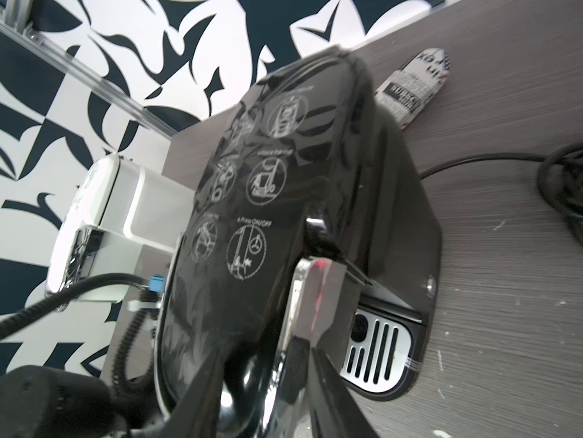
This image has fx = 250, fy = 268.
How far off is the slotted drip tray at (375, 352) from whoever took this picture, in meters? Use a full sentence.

Looking through the camera, the slotted drip tray at (375, 352) is about 0.258 m away.

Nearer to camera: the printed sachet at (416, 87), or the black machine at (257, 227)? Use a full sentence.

Of the printed sachet at (416, 87) and the black machine at (257, 227), the lower depth value goes to the black machine.

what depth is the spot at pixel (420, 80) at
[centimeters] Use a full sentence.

The range from the camera to the spot at pixel (420, 80) is 29.9 cm.

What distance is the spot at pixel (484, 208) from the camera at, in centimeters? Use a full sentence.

The spot at pixel (484, 208) has a depth from the camera of 26.1 cm.

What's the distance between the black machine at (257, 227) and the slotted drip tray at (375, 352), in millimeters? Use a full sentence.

A straight line from the black machine at (257, 227) to the slotted drip tray at (375, 352) would be 218 mm long.

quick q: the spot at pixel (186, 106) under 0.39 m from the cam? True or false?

False

